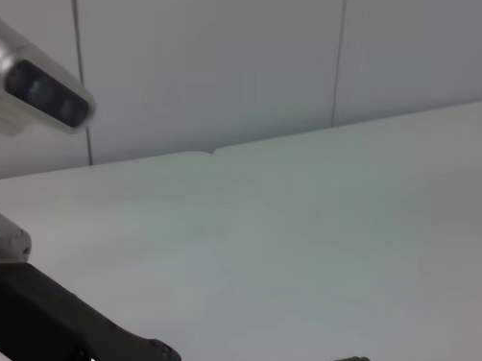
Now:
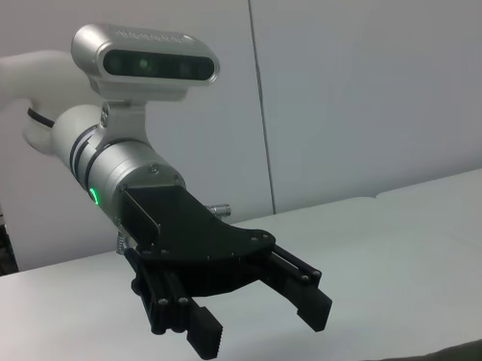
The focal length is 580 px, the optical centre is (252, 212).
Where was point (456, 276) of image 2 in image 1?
[288, 269]
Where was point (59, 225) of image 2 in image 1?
out of view
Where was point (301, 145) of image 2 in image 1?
[127, 83]
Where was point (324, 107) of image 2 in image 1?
[157, 38]
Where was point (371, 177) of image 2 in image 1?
[209, 129]
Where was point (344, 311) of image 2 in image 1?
[149, 316]
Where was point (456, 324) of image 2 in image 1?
[280, 342]
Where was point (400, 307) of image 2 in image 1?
[218, 313]
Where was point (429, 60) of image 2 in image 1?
out of view
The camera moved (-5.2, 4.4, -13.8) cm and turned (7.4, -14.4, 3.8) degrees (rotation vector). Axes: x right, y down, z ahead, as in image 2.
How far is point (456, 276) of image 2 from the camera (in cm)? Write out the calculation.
Same point in image 1: (288, 269)
Lens distortion: small
Without the rotation = (288, 269) rotated by (-7.4, 14.4, -3.8) degrees = (449, 343)
Disparity in y = 343 - 276 = 67 px
Pixels from centre = 343 - 212 = 131 px
Depth = (focal length * move down - pixels from centre * move ahead) / disparity = (580 * 4.4 - 131 * (-13.8)) / 67 = (2552 - (-1807.8)) / 67 = 4359.8 / 67 = 65.1 cm
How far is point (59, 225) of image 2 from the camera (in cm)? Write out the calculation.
Same point in image 1: out of view, so can't triangulate
Depth ~ 86.8 cm
